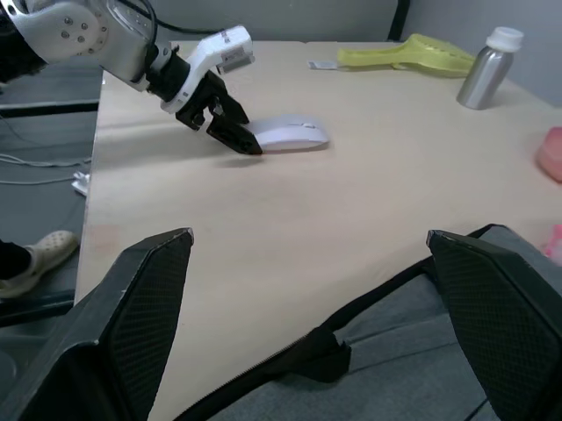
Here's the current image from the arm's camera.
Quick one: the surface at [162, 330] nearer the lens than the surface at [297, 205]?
Yes.
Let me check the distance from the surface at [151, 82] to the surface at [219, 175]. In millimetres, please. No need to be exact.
Straight line: 116mm.
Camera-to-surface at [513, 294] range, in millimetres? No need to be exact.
Maybe 66mm.
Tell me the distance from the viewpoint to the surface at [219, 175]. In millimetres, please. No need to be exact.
It's about 355mm away.
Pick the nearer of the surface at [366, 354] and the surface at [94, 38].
The surface at [366, 354], I think.
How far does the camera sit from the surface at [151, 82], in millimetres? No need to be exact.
Looks like 344mm.
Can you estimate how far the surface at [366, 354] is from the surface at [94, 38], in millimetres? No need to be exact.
Approximately 331mm.
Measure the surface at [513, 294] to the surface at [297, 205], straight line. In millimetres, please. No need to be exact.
Around 274mm.
